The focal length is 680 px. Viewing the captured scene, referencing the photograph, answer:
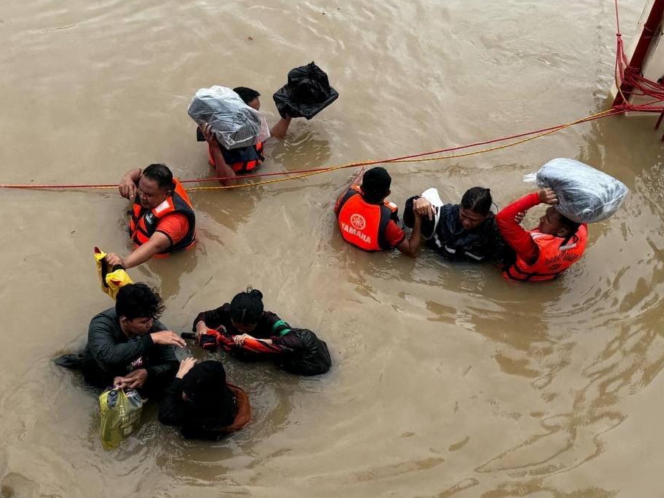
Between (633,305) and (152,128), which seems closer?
(633,305)

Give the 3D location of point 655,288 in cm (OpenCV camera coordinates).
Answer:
(242, 30, 534)

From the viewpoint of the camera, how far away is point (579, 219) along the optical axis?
4.75 metres

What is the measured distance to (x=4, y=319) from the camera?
461 centimetres

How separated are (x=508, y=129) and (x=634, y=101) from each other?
128 centimetres

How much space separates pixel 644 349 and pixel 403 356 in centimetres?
167

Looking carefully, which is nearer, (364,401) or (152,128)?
(364,401)

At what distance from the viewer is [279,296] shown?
16.5 feet

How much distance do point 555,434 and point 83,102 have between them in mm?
5028

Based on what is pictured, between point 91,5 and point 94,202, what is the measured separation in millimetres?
3283

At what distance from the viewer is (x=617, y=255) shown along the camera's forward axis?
5579mm

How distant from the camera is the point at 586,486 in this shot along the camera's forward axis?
406 centimetres

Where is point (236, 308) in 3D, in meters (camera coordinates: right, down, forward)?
(-0.58, 0.36, 4.11)

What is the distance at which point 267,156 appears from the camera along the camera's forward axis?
628 centimetres

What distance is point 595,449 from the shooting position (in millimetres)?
4256

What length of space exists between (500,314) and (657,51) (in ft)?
10.9

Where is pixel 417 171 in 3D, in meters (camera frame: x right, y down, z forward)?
(0.77, -0.70, 6.28)

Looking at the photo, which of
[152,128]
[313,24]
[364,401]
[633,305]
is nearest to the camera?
[364,401]

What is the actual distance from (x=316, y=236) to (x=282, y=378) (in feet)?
4.77

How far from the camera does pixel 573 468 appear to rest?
13.6ft

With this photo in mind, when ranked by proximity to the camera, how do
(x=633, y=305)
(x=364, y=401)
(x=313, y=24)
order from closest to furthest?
(x=364, y=401)
(x=633, y=305)
(x=313, y=24)

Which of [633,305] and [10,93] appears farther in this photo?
[10,93]

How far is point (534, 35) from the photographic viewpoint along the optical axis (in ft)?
26.3
